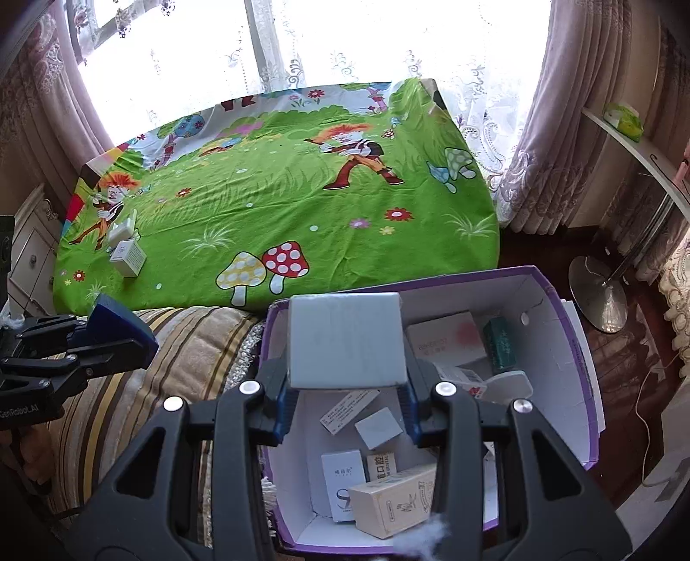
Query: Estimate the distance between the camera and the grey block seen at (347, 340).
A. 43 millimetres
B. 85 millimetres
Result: B
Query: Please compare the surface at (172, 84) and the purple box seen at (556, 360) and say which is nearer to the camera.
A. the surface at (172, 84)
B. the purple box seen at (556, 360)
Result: B
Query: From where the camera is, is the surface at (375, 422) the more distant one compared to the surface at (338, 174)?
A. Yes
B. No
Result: B
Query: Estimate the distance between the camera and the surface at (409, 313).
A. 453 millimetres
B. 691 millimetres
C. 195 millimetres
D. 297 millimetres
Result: D
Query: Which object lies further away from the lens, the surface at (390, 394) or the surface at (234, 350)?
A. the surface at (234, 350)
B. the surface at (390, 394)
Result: B
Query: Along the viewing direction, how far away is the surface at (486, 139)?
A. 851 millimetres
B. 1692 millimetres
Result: A
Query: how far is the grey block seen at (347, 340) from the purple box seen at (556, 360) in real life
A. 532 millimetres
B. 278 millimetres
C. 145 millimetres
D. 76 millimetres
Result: B
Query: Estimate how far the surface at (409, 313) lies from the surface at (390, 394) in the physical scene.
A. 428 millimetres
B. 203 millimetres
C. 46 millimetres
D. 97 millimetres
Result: D
